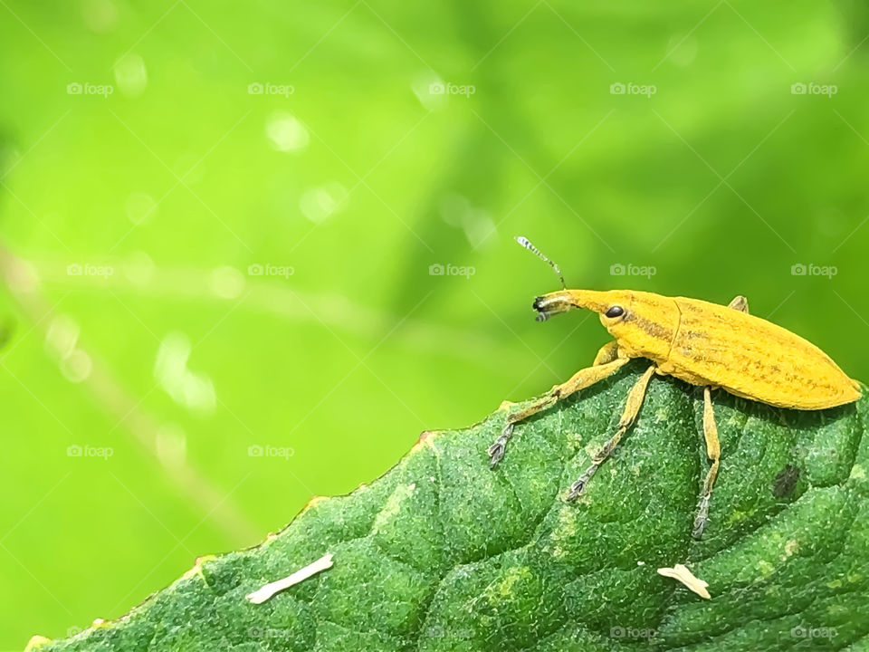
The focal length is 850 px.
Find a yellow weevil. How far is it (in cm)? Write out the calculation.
Pixel: (692, 362)
Edges: (538, 319), (858, 384)
Apparent size = √((858 - 538)² + (384 - 319)²) = 327 px
Real size ≈ 1.5 cm
Depth = focal length × real size / apparent size = 850 × 1.5 / 327 = 3.9 cm
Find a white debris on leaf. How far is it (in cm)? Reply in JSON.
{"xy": [290, 580], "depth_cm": 3.3}
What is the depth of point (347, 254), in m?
0.052
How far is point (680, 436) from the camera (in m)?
0.036
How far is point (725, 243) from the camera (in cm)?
5.1
